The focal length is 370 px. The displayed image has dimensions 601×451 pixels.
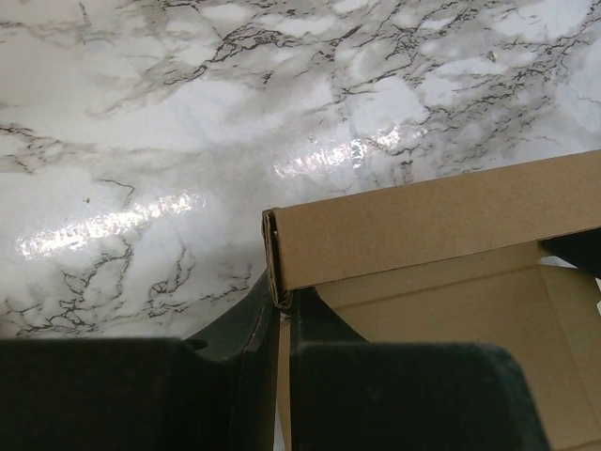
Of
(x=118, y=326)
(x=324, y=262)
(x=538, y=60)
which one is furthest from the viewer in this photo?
(x=538, y=60)

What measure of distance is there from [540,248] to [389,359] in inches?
7.74

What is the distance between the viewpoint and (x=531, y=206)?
0.333 ft

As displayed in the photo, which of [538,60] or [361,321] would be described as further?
[538,60]

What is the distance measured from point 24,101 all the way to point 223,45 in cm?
9.1

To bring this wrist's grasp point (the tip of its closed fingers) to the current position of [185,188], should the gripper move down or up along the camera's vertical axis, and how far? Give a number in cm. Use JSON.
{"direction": "up", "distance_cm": 3.8}

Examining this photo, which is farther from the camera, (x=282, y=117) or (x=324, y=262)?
(x=282, y=117)

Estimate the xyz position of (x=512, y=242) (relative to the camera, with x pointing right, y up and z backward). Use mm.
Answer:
(56, -3, -98)

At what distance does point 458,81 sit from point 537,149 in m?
0.065

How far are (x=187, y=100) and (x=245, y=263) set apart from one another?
0.082 meters

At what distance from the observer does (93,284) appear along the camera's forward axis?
0.163 metres

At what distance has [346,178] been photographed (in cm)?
19.1

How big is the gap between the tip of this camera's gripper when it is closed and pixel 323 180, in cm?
6.1

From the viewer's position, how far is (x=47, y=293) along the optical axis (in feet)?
0.522

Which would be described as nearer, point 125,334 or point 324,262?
point 324,262

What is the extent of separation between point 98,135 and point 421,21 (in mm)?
177

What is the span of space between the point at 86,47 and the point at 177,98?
1.72 inches

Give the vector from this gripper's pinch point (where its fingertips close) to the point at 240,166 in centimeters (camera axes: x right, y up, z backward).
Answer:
(-2.4, 4.9, -2.9)

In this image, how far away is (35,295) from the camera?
0.158m

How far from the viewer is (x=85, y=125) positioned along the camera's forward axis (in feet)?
0.533

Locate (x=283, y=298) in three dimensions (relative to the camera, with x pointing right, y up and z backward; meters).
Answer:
(-0.006, -0.019, -0.102)

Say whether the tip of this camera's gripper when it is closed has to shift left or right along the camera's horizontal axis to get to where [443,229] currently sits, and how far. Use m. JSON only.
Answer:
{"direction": "right", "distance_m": 0.044}

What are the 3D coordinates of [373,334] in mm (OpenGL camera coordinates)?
(34, -50, -177)

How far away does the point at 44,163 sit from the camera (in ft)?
0.521

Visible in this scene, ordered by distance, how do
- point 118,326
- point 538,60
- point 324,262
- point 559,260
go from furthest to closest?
point 538,60
point 559,260
point 118,326
point 324,262

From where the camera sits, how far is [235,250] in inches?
7.00

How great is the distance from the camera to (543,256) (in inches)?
7.48
